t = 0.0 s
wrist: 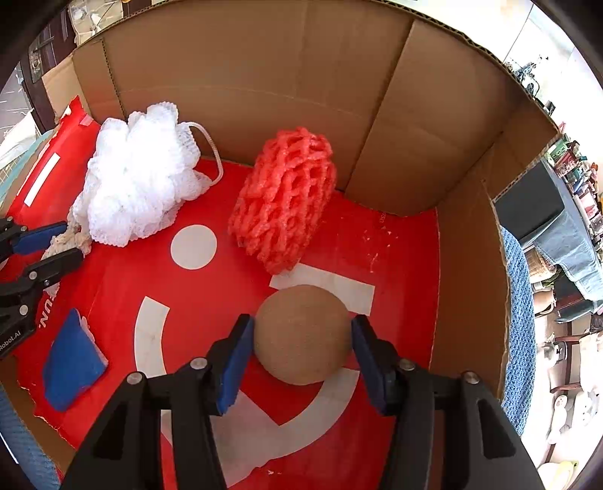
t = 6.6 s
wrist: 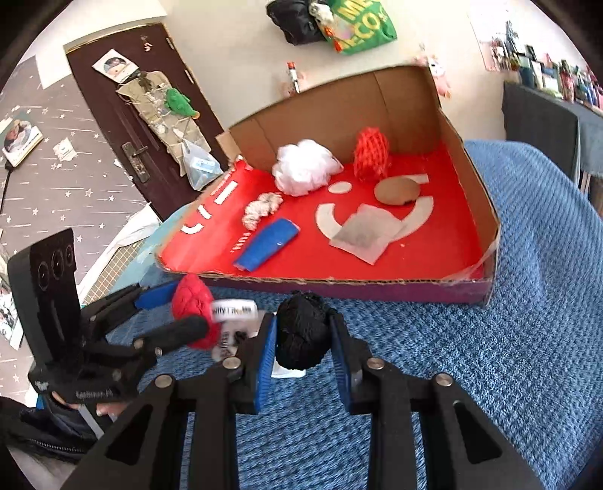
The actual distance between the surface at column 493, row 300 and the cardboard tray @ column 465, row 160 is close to 10.4 centimetres.
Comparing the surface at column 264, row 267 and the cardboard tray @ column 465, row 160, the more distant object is the surface at column 264, row 267.
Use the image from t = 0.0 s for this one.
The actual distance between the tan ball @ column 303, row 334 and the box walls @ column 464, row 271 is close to 9.1 centimetres.
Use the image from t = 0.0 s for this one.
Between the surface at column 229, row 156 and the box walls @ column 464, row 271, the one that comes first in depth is the box walls @ column 464, row 271.
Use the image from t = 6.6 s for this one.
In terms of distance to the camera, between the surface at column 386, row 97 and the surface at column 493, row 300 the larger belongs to the surface at column 386, row 97.
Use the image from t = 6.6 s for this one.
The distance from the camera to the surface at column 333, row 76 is 92.9 centimetres.
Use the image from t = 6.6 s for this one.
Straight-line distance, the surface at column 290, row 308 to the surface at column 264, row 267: 13.2 centimetres.
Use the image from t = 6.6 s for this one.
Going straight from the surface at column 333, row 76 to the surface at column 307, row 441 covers 137.8 centimetres.
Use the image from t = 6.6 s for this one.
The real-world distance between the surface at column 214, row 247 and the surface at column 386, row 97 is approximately 32.3 centimetres.
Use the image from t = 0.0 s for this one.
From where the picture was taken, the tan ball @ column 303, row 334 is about 11.4 centimetres away.
